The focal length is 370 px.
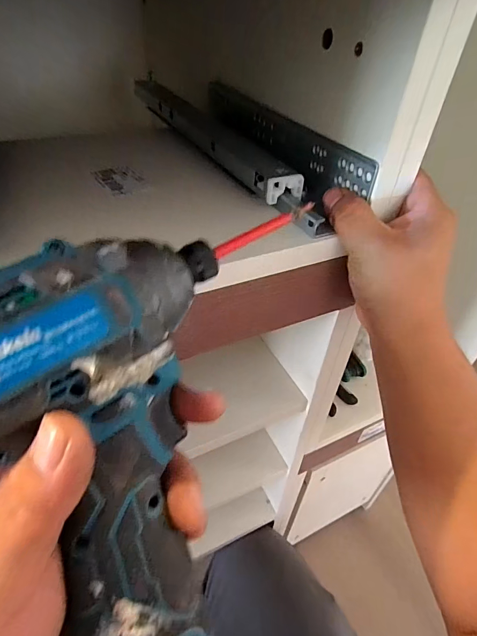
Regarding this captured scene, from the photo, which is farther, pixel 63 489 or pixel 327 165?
pixel 327 165

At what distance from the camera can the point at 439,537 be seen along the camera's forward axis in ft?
0.912

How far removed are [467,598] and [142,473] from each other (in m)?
0.270

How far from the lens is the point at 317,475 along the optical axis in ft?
3.175

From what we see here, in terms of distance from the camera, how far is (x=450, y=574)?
0.274 metres

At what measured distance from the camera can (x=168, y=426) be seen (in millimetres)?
167

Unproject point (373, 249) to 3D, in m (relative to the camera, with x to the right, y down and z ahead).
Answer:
(0.092, -0.047, 0.254)

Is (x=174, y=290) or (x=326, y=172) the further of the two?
(x=326, y=172)

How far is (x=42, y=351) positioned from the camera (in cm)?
12.3

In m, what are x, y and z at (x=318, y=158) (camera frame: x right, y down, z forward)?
(0.063, -0.126, 0.294)

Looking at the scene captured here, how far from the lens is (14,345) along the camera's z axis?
0.390 ft

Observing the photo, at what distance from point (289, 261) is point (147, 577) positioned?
0.195 m

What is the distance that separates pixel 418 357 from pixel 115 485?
21.7cm

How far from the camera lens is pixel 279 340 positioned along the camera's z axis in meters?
0.452

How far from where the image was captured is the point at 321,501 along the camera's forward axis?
3.119 ft

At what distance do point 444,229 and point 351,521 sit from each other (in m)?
0.882

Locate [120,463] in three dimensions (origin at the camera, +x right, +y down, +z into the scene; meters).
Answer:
(-0.046, 0.057, 0.146)

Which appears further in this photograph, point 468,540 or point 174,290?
point 468,540

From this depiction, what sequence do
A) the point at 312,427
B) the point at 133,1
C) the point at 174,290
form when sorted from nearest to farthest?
the point at 174,290, the point at 312,427, the point at 133,1

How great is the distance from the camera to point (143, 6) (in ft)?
1.849

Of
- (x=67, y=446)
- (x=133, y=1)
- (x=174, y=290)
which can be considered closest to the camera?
(x=67, y=446)

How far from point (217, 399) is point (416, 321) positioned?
0.171 metres

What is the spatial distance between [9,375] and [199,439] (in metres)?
0.381
